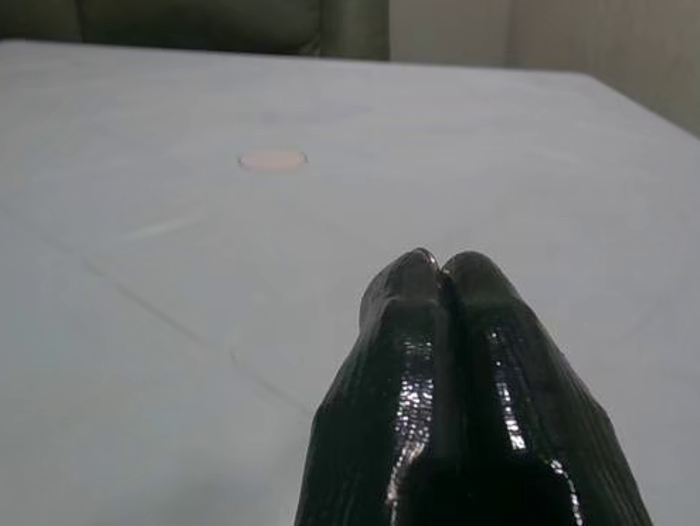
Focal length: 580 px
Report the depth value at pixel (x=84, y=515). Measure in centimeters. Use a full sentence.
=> In this image, the depth of pixel (x=84, y=515) is roughly 17.1 centimeters.
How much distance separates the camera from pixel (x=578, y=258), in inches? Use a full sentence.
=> Pixel (x=578, y=258) has a depth from the camera of 12.0 inches.
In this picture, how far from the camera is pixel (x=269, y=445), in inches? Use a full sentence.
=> The camera is separated from pixel (x=269, y=445) by 7.6 inches.
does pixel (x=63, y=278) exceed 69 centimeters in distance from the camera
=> No
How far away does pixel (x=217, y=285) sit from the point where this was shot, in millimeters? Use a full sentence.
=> Looking through the camera, pixel (x=217, y=285) is about 277 millimeters away.
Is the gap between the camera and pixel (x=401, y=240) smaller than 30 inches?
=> Yes
